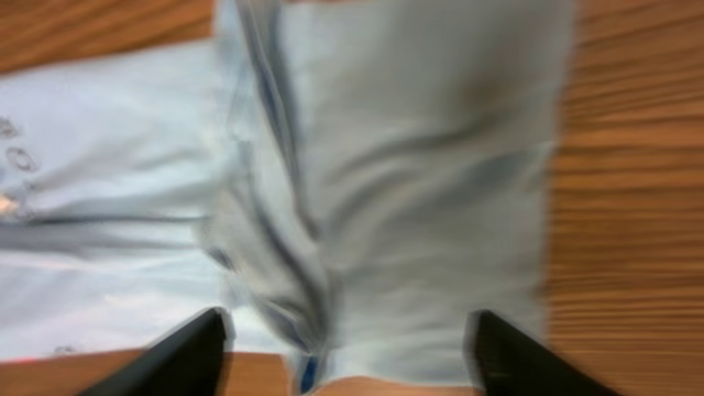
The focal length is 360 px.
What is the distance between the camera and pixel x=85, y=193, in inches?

8.0 inches

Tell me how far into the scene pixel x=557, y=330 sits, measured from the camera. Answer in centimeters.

17.3 centimeters

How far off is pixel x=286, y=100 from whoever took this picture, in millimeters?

159 millimeters

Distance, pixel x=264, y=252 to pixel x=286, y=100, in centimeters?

8.1 centimeters

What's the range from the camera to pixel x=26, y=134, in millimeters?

196 millimeters

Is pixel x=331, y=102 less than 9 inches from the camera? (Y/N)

Y

